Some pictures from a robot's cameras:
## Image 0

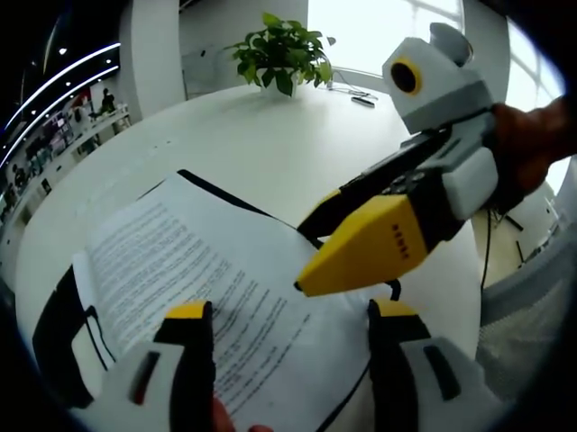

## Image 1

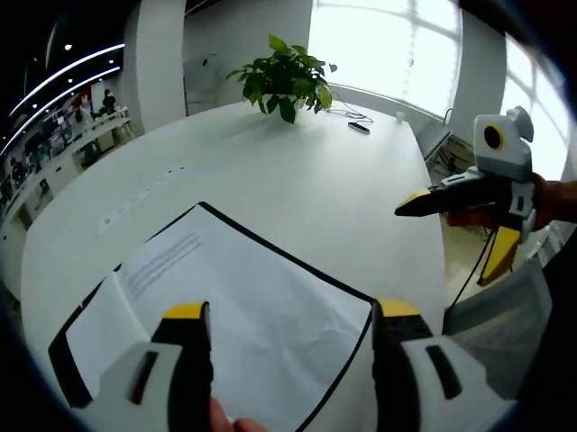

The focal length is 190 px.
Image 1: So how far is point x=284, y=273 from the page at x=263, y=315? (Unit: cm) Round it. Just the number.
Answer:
6
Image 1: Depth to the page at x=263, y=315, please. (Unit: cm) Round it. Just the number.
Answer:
18
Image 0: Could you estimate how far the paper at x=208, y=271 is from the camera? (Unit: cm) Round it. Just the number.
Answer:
14
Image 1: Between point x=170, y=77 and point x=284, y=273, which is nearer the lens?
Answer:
point x=284, y=273
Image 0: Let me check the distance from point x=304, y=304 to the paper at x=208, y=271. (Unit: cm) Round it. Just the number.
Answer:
8
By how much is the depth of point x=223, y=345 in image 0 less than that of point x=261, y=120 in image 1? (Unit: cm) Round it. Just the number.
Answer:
64
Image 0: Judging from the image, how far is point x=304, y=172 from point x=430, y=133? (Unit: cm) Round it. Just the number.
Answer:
17
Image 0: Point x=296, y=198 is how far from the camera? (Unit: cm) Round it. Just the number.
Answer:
21
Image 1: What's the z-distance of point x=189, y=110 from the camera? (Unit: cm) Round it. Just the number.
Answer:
276
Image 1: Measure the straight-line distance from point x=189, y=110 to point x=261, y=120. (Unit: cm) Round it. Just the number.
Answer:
307
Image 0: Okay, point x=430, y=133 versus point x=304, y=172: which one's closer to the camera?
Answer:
point x=430, y=133
